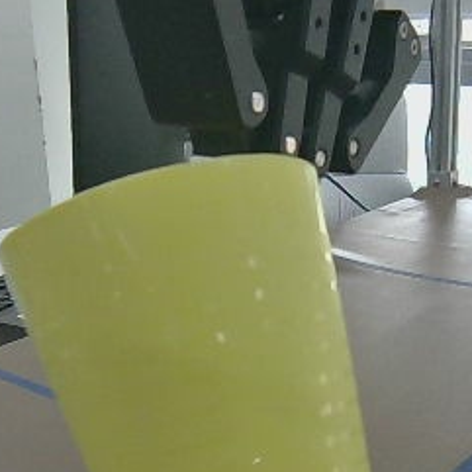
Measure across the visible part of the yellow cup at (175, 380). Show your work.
Physical span ~ 5.6 cm
Opposite edges: (66, 415), (342, 329)
Apparent span = sqrt((342 - 66)**2 + (415 - 329)**2) = 289 px
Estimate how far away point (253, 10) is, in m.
0.205
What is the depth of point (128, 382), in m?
0.164
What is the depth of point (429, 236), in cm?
103.8
